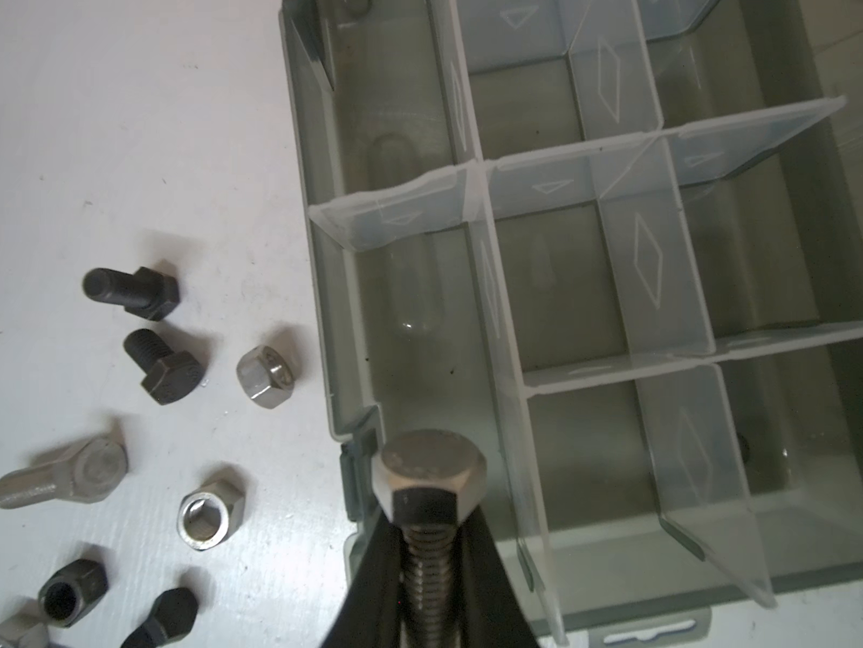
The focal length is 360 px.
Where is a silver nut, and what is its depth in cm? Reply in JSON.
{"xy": [211, 509], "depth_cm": 16.9}
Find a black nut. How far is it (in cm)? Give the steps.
Position in the image: (75, 588)
Endpoints: (57, 570), (89, 611)
Apparent span = sqrt((89 - 57)^2 + (611 - 570)^2) = 52 px
Physical span ≈ 2.2 cm
Distance = focal length * physical span / apparent span = 360 * 2.2 / 52 = 15.2 cm
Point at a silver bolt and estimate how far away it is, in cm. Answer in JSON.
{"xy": [442, 495], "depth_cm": 6.2}
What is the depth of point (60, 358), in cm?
18.0
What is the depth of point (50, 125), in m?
0.19
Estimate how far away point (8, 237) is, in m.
0.18
